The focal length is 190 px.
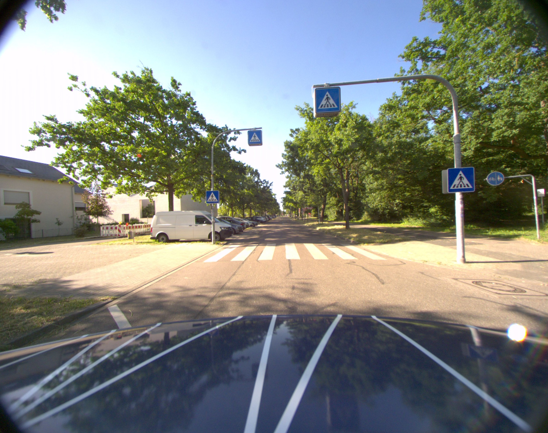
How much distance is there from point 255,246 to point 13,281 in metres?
8.34

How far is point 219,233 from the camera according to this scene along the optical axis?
12.1 m

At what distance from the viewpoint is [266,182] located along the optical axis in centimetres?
6282

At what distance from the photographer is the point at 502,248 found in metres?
7.97

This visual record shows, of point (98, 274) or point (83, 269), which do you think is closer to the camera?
point (98, 274)

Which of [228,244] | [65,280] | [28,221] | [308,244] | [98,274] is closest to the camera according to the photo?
[65,280]

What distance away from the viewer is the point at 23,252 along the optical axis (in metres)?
10.8

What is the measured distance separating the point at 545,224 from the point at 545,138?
7140 mm

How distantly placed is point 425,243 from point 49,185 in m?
37.7

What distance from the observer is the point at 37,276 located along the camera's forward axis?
6.14 meters

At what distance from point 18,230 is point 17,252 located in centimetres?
1364

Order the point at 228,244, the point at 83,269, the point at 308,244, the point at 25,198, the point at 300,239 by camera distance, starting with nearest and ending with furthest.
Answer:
the point at 83,269 → the point at 308,244 → the point at 228,244 → the point at 300,239 → the point at 25,198

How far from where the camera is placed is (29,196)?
70.9ft

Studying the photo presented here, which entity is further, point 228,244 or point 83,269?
point 228,244

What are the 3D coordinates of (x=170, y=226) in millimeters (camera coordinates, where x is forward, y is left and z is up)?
(12294, 6677, -526)

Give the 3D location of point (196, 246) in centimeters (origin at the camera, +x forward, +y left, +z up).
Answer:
(1119, 457, -163)

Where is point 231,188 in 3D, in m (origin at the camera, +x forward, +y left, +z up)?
(30.15, 6.81, 4.72)

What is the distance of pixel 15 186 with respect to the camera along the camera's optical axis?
2060cm

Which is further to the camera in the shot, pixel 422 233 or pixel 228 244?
pixel 422 233

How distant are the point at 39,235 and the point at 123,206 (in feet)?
83.3

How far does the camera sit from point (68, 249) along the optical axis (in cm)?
1131

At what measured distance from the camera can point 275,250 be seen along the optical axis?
9185 millimetres

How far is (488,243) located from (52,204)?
1570 inches
